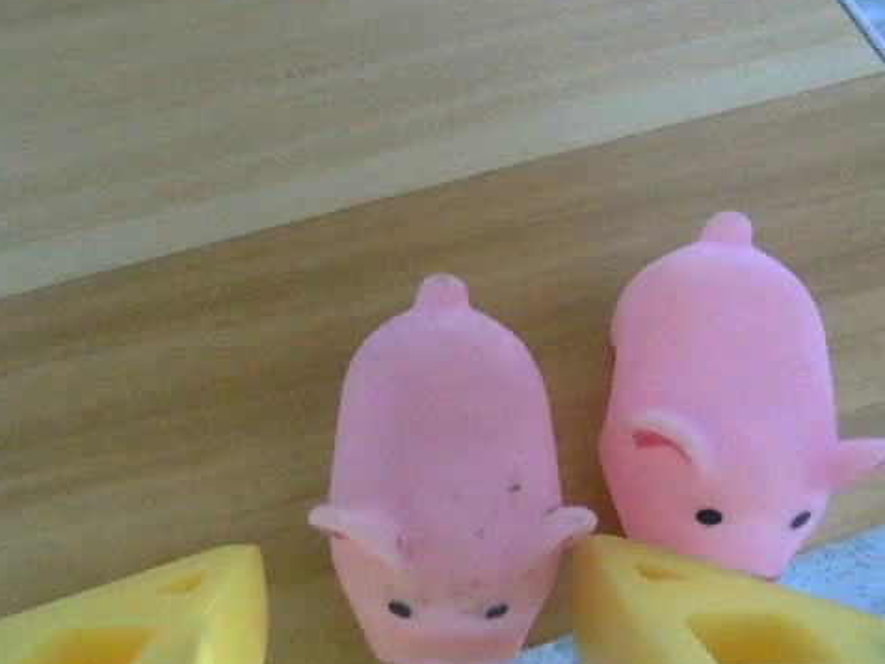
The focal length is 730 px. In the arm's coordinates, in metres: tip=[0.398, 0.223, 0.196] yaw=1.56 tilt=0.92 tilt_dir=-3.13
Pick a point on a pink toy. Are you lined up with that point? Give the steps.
Pink toy: pixel (449, 523)
Where the gripper would land if it went straight down: (419, 577)
Error right in the picture ≈ 0.004 m
Error up in the picture ≈ 0.004 m
Picture right, in the arm's axes = (cos(yaw), sin(yaw)) = (cos(1.56), sin(1.56)) = (0.011, 1.000)
Picture up, in the arm's axes = (-sin(yaw), cos(yaw)) = (-1.000, 0.011)
Move = error right × picture right + error up × picture up = 0.004 × (0.011, 1.000) + 0.004 × (-1.000, 0.011) = (-0.004, 0.004) m
New position = tip + move = (0.398, 0.223) + (-0.004, 0.004) = (0.394, 0.227) m
Distance to move = √((-0.004)² + 0.004²) = 0.006 m
Lined up (within 0.02 m)? 0.006 < 0.02, so yes
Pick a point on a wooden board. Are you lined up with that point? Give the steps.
Wooden board: pixel (162, 119)
Where the gripper would land if it went straight down: (419, 577)
Error right in the picture ≈ -0.049 m
Error up in the picture ≈ 0.087 m
Picture right, in the arm's axes = (cos(yaw), sin(yaw)) = (cos(1.56), sin(1.56)) = (0.011, 1.000)
Picture up, in the arm's axes = (-sin(yaw), cos(yaw)) = (-1.000, 0.011)
Move = error right × picture right + error up × picture up = -0.049 × (0.011, 1.000) + 0.087 × (-1.000, 0.011) = (-0.088, -0.048) m
New position = tip + move = (0.398, 0.223) + (-0.088, -0.048) = (0.310, 0.175) m
Distance to move = √((-0.088)² + (-0.048)²) = 0.100 m
Lined up (within 0.02 m)? 0.100 ≥ 0.02, so no
